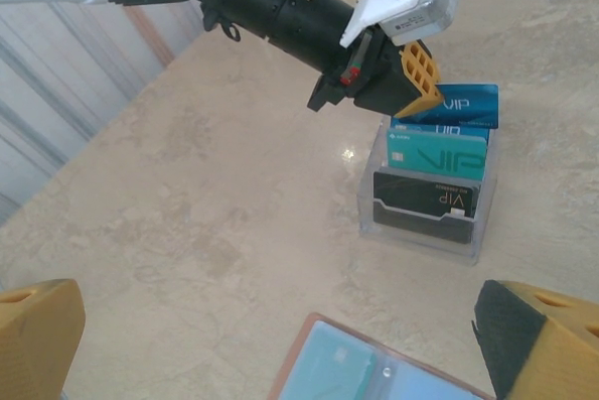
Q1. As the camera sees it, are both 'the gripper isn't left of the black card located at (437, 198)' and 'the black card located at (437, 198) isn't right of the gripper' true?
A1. no

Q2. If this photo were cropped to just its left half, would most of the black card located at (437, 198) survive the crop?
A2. no

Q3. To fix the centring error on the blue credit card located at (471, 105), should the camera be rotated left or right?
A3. right

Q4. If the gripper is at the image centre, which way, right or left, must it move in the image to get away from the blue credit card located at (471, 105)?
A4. left

